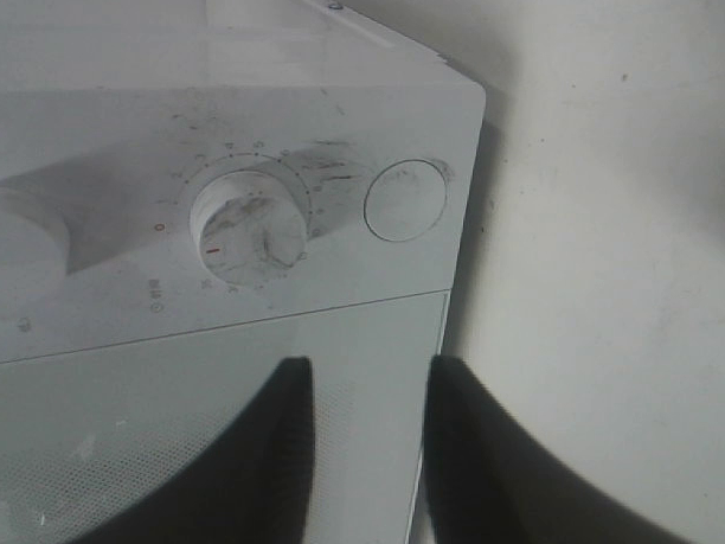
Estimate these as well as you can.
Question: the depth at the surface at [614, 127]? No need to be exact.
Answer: 7 inches

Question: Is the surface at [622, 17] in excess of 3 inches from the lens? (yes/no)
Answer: Yes

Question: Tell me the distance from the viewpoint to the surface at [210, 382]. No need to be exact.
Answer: 10 inches

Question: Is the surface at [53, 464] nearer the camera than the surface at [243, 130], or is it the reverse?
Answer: The surface at [243, 130]

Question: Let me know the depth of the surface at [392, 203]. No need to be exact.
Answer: 9 inches

